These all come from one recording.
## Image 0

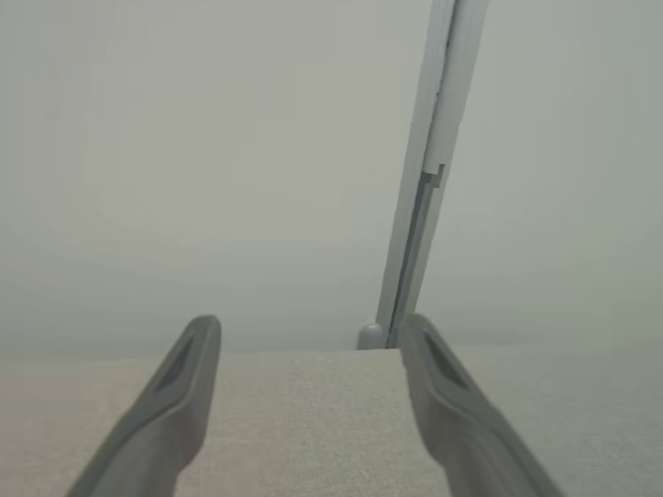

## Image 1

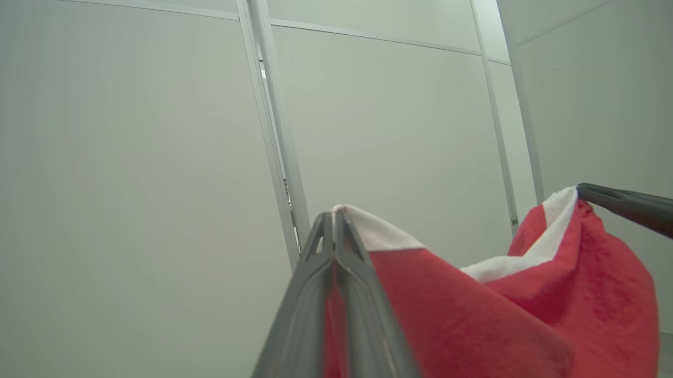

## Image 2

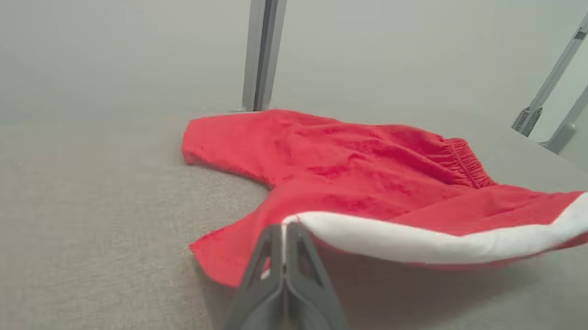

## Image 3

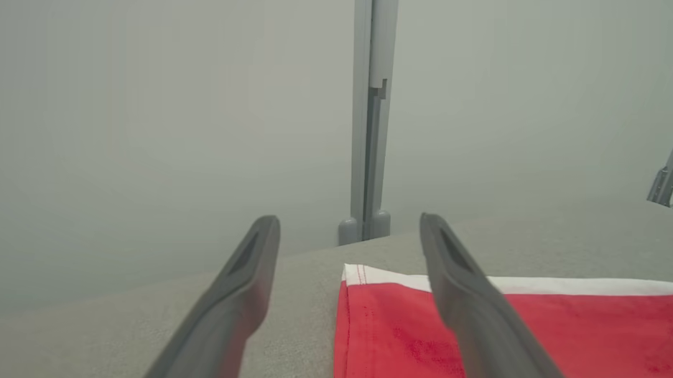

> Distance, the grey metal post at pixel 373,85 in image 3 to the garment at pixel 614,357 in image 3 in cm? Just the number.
51.7
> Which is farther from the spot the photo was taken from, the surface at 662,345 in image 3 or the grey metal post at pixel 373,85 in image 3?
grey metal post at pixel 373,85 in image 3
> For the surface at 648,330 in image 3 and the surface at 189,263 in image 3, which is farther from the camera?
surface at 189,263 in image 3
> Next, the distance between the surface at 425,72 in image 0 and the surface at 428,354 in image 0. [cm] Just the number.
60.1
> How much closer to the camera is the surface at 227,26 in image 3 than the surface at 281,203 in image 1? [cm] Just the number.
16.2
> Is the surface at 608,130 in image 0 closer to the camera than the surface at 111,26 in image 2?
Nope
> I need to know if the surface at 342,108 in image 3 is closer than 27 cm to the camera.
Nope
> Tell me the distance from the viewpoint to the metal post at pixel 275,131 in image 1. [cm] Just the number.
66.7
